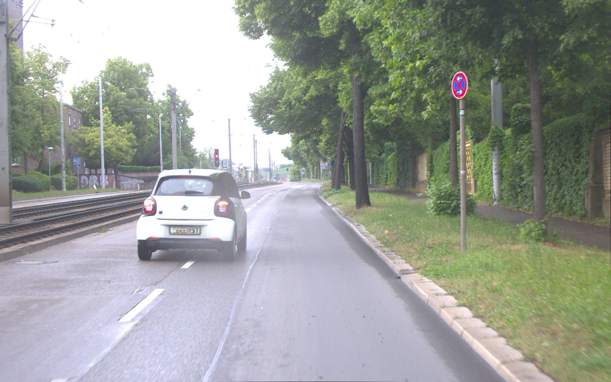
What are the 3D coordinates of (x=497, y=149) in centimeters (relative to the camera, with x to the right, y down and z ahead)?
(662, -129, 3723)

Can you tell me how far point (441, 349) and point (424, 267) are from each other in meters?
6.30

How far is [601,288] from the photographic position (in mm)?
11412

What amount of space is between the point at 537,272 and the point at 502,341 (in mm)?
4367

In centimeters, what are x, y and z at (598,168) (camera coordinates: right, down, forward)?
(725, -45, 2677)

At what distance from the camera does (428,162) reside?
212 feet

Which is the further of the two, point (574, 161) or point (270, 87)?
point (270, 87)

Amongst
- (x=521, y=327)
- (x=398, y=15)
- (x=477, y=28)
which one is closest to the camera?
(x=521, y=327)

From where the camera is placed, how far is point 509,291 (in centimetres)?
1172

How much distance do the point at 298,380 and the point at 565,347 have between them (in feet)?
6.68

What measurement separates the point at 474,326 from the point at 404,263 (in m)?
6.50

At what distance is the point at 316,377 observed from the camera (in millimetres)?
8182

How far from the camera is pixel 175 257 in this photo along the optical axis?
1887cm

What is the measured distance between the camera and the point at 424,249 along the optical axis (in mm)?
17861

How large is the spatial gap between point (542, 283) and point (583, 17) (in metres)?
6.08

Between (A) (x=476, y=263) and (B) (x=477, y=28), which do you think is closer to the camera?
(A) (x=476, y=263)

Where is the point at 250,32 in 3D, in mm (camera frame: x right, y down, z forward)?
(-1719, -4964, 35193)

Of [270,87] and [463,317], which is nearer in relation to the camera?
[463,317]

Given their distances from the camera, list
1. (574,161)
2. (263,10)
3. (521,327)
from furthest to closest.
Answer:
(263,10) > (574,161) > (521,327)

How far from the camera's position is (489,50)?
18158 mm

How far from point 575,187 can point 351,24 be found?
769 cm

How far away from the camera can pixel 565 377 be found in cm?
739

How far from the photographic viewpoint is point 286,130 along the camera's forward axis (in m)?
71.7
